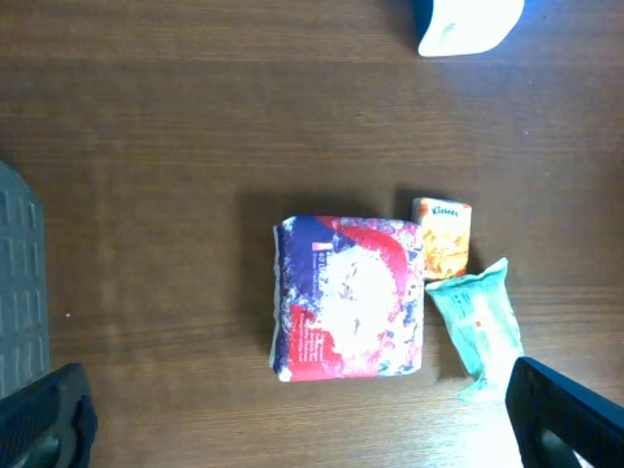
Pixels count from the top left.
20 cm — is the spot at pixel 212,204 closer than that to the camera?
Answer:
No
Estimate how far from the lens the spot at pixel 488,68 is. [cm] Roughly is fine. Use a full sentence.
Answer:
In this image, the depth of the spot at pixel 488,68 is roughly 45 cm.
What's the depth of the spot at pixel 104,415 in this frame (cm)? Roughly is fine. Use a full sentence.
Answer:
The spot at pixel 104,415 lies at roughly 36 cm from the camera.
In this picture, how far from the camera is the spot at pixel 417,424 (cm)? Roughly is fine. Use a full sentence.
Answer:
The distance between the lens and the spot at pixel 417,424 is 40 cm.
How long would a straight line from the spot at pixel 104,415 to the spot at pixel 488,68 be (cm)? Roughly is fine. Use a full sentence.
Answer:
distance from the spot at pixel 104,415 to the spot at pixel 488,68 is roughly 50 cm
Where along the depth axis is the spot at pixel 37,420, counting from the camera (cm)? Roughly is fine. Use a full sentence.
Answer:
Along the camera's viewing axis, the spot at pixel 37,420 is 8 cm out.
What depth would a depth sensor at the camera report for the spot at pixel 338,397 (cm)? Roughly is fine. Use a full sentence.
Answer:
The estimated depth of the spot at pixel 338,397 from the camera is 39 cm.
Tell me the distance between the spot at pixel 583,226 and the spot at pixel 417,424. [cm] Roughly is fine. Use a full sentence.
Answer:
The straight-line distance between the spot at pixel 583,226 and the spot at pixel 417,424 is 27 cm.
